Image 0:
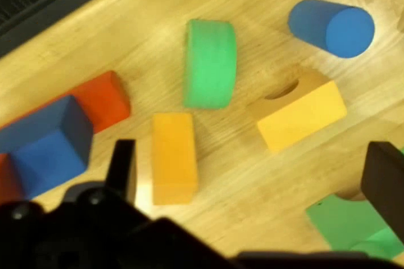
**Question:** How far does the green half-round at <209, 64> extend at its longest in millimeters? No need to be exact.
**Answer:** Approximately 76 millimetres.

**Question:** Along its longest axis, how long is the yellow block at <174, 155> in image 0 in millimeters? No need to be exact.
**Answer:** I'd put the yellow block at <174, 155> in image 0 at 90 millimetres.

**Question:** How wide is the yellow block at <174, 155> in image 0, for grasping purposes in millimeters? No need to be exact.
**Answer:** Close to 41 millimetres.

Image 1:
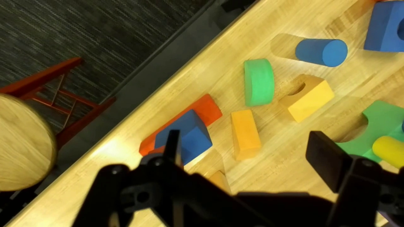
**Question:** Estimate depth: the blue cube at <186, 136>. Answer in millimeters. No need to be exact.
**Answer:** It's 301 millimetres away.

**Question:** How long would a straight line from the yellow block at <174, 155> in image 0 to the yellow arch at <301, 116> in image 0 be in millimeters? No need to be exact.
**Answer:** Just about 118 millimetres.

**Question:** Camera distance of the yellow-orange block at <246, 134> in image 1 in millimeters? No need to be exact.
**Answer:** Its depth is about 397 millimetres.

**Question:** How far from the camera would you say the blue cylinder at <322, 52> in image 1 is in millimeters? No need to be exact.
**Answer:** Roughly 321 millimetres.

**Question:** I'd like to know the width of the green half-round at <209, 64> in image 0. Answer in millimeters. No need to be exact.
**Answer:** Around 43 millimetres across.

